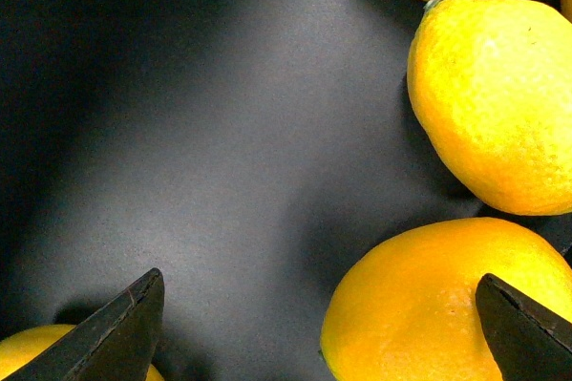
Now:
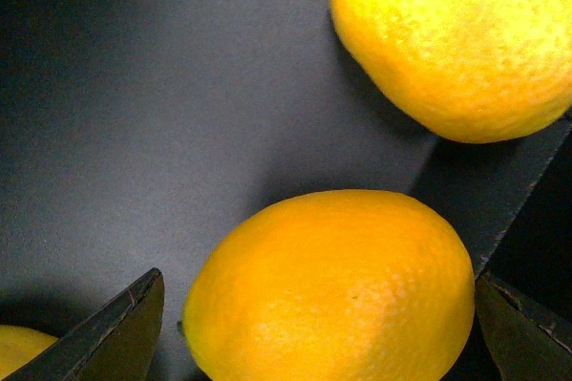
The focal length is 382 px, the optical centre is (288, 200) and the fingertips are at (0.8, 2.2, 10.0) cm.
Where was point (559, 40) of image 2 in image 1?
out of view
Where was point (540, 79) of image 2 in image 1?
out of view
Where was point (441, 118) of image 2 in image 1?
[491, 190]
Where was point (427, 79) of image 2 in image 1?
[486, 158]
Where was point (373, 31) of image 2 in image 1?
[448, 114]
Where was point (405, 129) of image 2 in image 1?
[454, 192]
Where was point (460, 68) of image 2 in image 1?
[516, 155]
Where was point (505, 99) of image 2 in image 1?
[547, 185]
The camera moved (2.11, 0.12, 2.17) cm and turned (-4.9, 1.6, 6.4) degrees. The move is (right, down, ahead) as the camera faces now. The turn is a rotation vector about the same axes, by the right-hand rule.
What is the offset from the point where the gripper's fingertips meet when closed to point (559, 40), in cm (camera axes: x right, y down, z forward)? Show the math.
Match in image 1: out of view, so can't triangulate
Depth by eye ≈ 8.6 cm
Right of the camera = (x - centre x) * depth / focal length = (559 - 288) * 8.6 / 382 = 6.1 cm
Down from the camera = (y - centre y) * depth / focal length = (40 - 200) * 8.6 / 382 = -3.6 cm
Offset = (right, down, depth) - fingertips = (6.1, -3.6, 8.6) - (0.8, 2.2, 10.0) = (5.3, -5.8, -1.4) cm
Between the fingers? no
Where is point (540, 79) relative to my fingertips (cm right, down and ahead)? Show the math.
Match in image 1: out of view, so can't triangulate
Depth by eye ≈ 9.0 cm
Right of the camera = (x - centre x) * depth / focal length = (540 - 288) * 9.0 / 382 = 5.9 cm
Down from the camera = (y - centre y) * depth / focal length = (79 - 200) * 9.0 / 382 = -2.9 cm
Offset = (right, down, depth) - fingertips = (5.9, -2.9, 9.0) - (0.8, 2.2, 10.0) = (5.1, -5.1, -1.0) cm
Between the fingers? no
